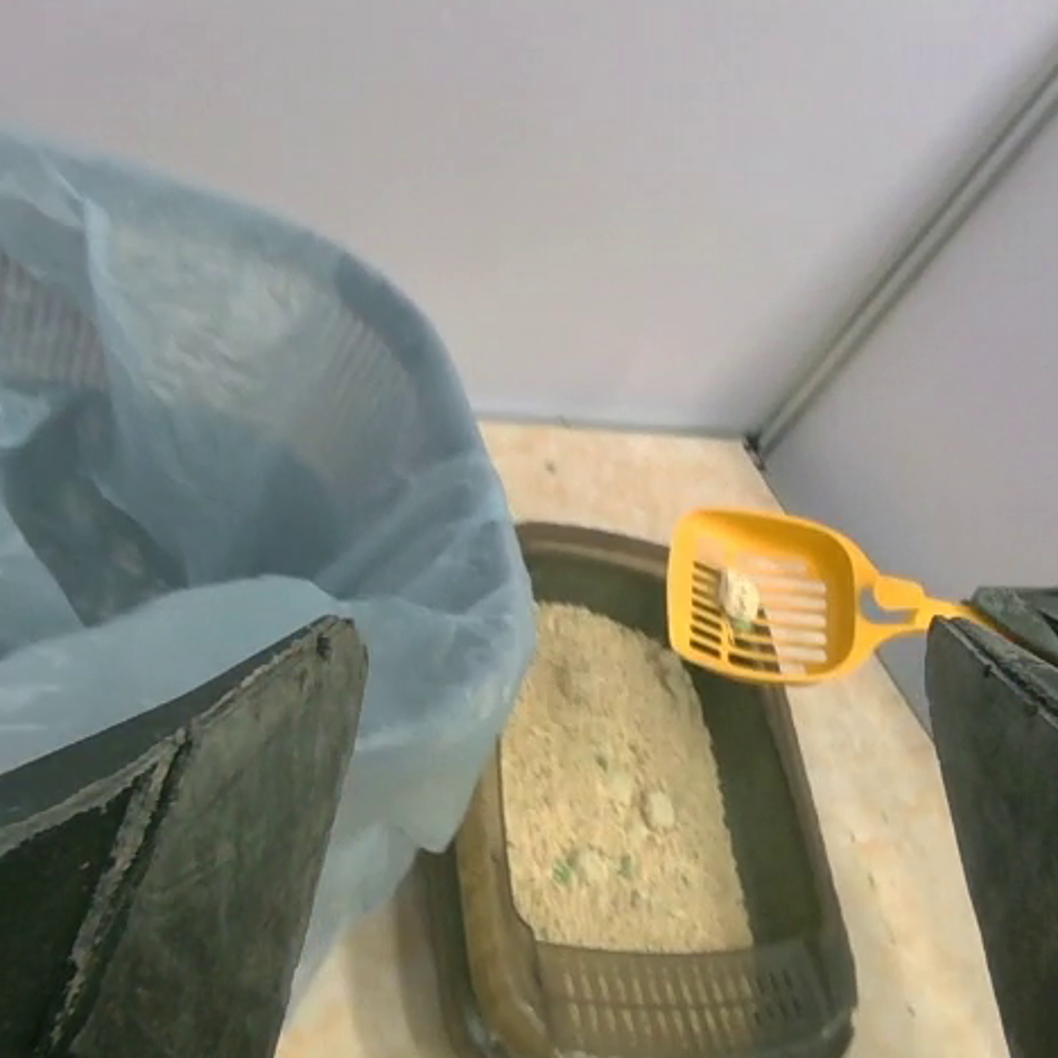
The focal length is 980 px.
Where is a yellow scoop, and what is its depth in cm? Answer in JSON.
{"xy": [769, 577], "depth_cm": 54.6}
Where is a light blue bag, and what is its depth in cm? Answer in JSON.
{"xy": [77, 437], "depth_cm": 36.6}
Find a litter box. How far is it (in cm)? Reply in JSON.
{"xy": [557, 1000], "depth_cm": 47.0}
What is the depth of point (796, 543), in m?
0.55
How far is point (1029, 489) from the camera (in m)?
0.91
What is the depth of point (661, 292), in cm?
89.6
